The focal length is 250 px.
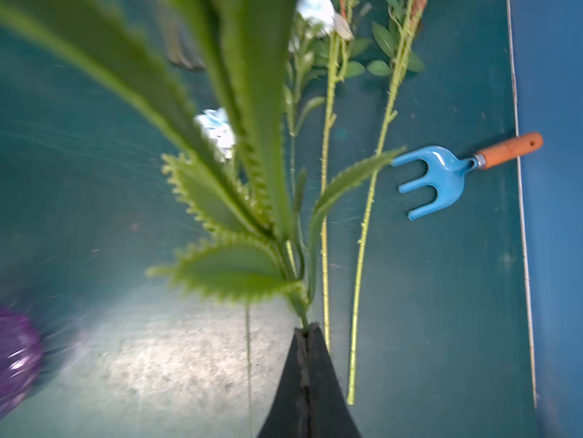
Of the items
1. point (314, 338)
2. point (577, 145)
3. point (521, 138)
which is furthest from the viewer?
point (521, 138)

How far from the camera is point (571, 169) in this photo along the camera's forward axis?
26.3 centimetres

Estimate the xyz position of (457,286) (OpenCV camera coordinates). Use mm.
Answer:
(208, 78, 301)

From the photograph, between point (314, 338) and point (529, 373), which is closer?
point (314, 338)

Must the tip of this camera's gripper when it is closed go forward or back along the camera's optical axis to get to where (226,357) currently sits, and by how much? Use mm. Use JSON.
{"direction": "forward", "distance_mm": 181}

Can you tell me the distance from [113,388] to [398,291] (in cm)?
32.6

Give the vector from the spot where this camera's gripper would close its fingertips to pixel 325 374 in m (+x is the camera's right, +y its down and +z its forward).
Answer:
(0.006, -0.003, -0.021)

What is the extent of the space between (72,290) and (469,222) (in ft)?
1.533

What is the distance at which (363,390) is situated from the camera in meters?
0.286

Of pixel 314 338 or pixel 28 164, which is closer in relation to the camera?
pixel 314 338

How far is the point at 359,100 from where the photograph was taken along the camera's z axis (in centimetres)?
30.2

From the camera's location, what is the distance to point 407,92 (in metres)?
0.308

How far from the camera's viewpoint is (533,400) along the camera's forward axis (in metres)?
0.301

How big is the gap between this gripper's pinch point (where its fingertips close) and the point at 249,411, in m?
0.238

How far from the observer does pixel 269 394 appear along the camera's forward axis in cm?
27.9

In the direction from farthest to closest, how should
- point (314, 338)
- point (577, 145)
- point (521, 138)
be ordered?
point (521, 138) → point (577, 145) → point (314, 338)

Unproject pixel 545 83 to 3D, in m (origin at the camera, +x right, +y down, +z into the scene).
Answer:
(0.318, -0.158, 0.284)

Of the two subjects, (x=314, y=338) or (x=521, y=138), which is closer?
(x=314, y=338)

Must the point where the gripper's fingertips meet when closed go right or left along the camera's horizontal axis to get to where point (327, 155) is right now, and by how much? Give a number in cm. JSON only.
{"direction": "right", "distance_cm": 3.9}

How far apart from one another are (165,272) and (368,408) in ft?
0.888

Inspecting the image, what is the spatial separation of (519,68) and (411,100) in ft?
0.529

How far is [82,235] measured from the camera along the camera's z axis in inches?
10.89

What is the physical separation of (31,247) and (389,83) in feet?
1.462

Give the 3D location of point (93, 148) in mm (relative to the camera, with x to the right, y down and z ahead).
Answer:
(-222, -75, 282)

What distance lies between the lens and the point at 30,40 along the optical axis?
286 millimetres

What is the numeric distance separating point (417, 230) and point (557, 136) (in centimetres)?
19.3

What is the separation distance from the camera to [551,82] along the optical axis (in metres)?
0.278
